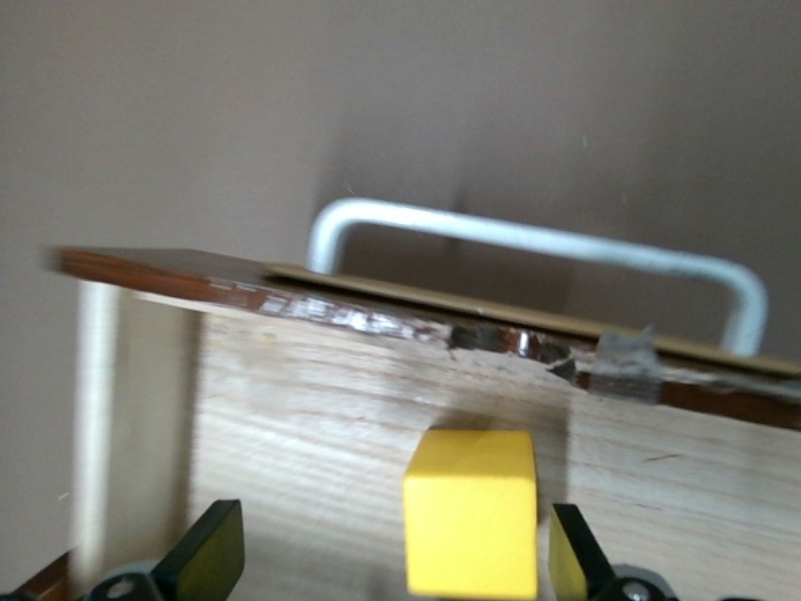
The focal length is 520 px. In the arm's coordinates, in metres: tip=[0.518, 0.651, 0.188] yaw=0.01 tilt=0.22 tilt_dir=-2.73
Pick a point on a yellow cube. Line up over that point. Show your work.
Yellow cube: at (469, 482)
Where the gripper would land: (426, 460)
Gap right in the image ≈ 0.017 m
Gap up in the image ≈ -0.003 m
Image right, in the arm's axes = (cos(yaw), sin(yaw)) = (cos(0.01), sin(0.01)) = (1.000, 0.010)
Image up, in the arm's axes = (-sin(yaw), cos(yaw)) = (-0.010, 1.000)
Move = gap right × image right + gap up × image up = 0.017 × (1.000, 0.010) + (-0.003) × (-0.010, 1.000) = (0.017, -0.003) m
Target = tip + move = (0.518, 0.651) + (0.017, -0.003) = (0.535, 0.648) m
Length of the move = √(0.017² + (-0.003)²) = 0.017 m
Lined up already (within 0.02 m)? 0.017 < 0.02, so yes
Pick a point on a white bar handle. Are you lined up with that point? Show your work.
White bar handle: at (746, 320)
Where the gripper would land: (426, 460)
Gap right in the image ≈ 0.114 m
Gap up in the image ≈ 0.055 m
Image right, in the arm's axes = (cos(yaw), sin(yaw)) = (cos(0.01), sin(0.01)) = (1.000, 0.010)
Image up, in the arm's axes = (-sin(yaw), cos(yaw)) = (-0.010, 1.000)
Move = gap right × image right + gap up × image up = 0.114 × (1.000, 0.010) + 0.055 × (-0.010, 1.000) = (0.113, 0.056) m
Target = tip + move = (0.518, 0.651) + (0.113, 0.056) = (0.631, 0.707) m
Length of the move = √(0.113² + 0.056²) = 0.126 m
Lined up (within 0.02 m)? 0.126 ≥ 0.02, so no
